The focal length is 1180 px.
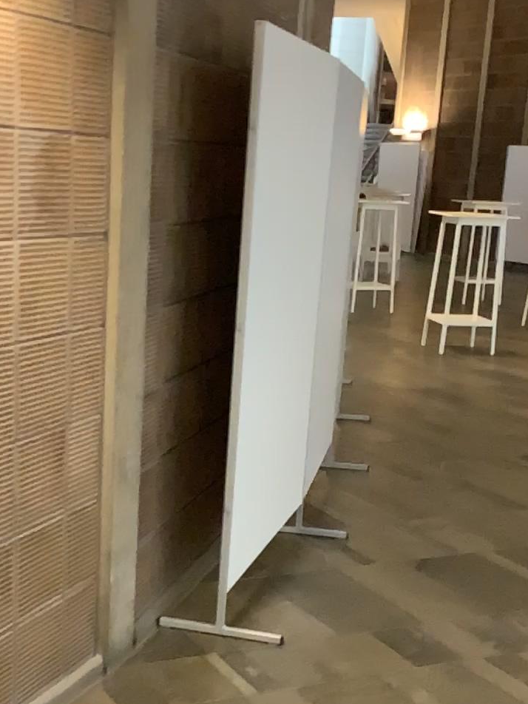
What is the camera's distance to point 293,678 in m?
3.58

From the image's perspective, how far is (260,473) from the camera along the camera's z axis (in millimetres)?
4484

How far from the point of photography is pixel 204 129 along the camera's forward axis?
414 cm

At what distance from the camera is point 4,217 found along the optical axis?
2821mm

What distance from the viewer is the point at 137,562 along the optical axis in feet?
12.4

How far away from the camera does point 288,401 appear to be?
15.3 feet

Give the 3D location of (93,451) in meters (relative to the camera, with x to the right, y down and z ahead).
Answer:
(-0.49, 0.28, 3.36)

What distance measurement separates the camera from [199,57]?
4006mm

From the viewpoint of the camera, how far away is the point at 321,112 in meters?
4.35

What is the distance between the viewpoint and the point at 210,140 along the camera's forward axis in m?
4.20

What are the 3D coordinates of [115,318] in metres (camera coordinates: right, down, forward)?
(-0.43, -0.10, 3.44)

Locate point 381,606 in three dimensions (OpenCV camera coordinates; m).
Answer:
(0.43, 0.92, 4.23)
